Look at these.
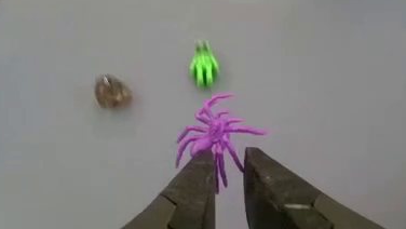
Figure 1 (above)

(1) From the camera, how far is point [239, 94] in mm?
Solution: 241 mm.
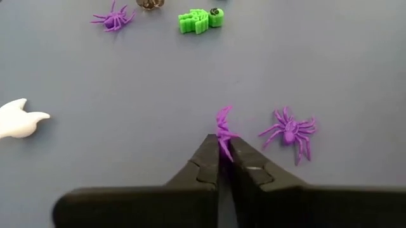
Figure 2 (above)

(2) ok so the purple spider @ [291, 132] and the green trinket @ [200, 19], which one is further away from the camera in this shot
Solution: The green trinket.
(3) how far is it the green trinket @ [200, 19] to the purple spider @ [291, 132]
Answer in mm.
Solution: 103 mm.
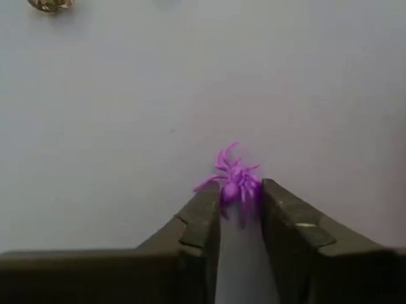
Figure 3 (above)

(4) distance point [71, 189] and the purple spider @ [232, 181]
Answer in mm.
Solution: 67 mm.
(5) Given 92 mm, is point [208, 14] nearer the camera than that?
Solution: No.
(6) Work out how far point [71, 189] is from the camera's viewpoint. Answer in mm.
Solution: 116 mm.
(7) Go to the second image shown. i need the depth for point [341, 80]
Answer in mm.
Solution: 136 mm.
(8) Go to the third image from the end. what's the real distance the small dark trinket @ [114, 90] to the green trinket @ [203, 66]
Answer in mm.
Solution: 63 mm.
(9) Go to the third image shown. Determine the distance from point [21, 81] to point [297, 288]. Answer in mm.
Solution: 152 mm.
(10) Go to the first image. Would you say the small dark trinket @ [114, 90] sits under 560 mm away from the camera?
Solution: Yes.
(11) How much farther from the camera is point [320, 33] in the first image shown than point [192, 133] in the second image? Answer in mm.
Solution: 152 mm.
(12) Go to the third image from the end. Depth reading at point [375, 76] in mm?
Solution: 244 mm.
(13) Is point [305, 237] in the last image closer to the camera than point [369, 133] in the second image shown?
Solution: Yes.
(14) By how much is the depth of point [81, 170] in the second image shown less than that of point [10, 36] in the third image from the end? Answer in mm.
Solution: 180 mm.
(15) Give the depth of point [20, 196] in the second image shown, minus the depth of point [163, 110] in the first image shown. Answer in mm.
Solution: -133 mm.
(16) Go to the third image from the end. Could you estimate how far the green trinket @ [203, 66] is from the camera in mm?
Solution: 242 mm.
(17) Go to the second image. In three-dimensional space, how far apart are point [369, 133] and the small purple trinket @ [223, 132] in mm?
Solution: 84 mm.
